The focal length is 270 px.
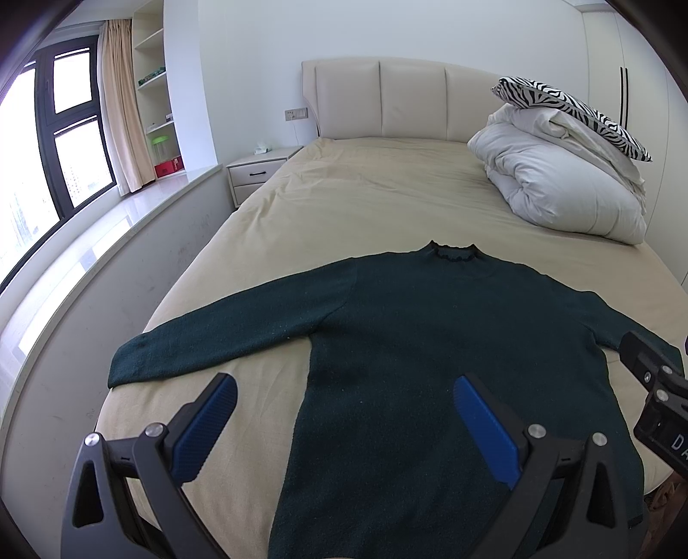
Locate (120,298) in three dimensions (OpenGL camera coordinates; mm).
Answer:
(-1083, 2, -935)

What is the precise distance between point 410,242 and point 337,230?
0.509 feet

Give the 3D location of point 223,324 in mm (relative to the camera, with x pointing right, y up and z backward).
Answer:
(-175, -37, -353)

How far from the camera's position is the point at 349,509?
177mm

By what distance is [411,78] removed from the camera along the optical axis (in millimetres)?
1241

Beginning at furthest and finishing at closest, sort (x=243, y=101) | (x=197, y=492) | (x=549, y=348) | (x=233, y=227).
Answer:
(x=243, y=101), (x=233, y=227), (x=549, y=348), (x=197, y=492)

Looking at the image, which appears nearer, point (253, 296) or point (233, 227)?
point (253, 296)

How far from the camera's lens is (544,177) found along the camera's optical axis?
18.77 inches

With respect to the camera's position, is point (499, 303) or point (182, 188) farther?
point (182, 188)

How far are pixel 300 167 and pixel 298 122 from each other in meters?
1.08

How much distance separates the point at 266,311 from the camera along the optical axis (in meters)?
0.37

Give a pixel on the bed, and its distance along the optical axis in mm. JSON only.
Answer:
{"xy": [387, 201], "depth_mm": 661}

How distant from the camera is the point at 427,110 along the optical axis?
1364 millimetres

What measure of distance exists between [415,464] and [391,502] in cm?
4.3

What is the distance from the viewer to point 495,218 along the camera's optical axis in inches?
23.14

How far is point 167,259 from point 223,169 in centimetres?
85.8

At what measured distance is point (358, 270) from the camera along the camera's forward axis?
1.387ft

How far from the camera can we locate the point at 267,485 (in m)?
0.20
